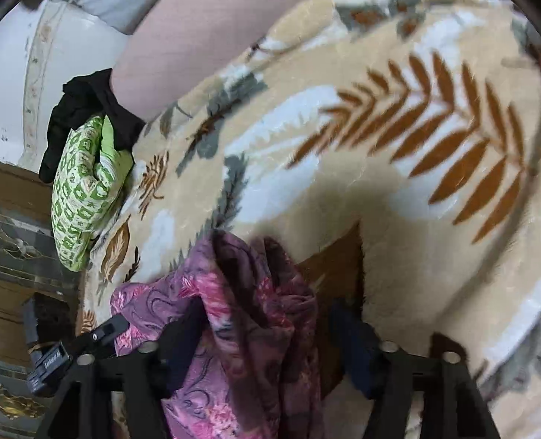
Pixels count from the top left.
Find the distance between the green patterned cloth at column 83, row 186 and the camera. Answer in centimetres. Round it.

34 centimeters.

how far away is the green patterned cloth at column 83, row 186 from the spot at column 378, row 60
Answer in centimetres. Round it.

50 centimeters.

Estimate how far from the lens the black garment at column 87, row 108 is. Answer in centimetres. Round it.

36 centimeters.

how far away is the spot at column 349, row 188 from the camera in this shot
Answer in centimetres. Round it.

13 centimeters.

Depth reading at the spot at column 378, row 60, in centimetres? Round it.

14 centimeters.

Tell me how far into the scene the spot at column 288, row 373 sits, measured from the camera. Answer in centimetres. Round it.

9 centimeters.

Estimate how far from the lens the spot at column 350, row 366 is. Answer in centimetres. Round it.

7 centimeters.

How far is the spot at column 190, row 210 from me, looking through this camera, in centimetres? Round it.

23 centimeters.

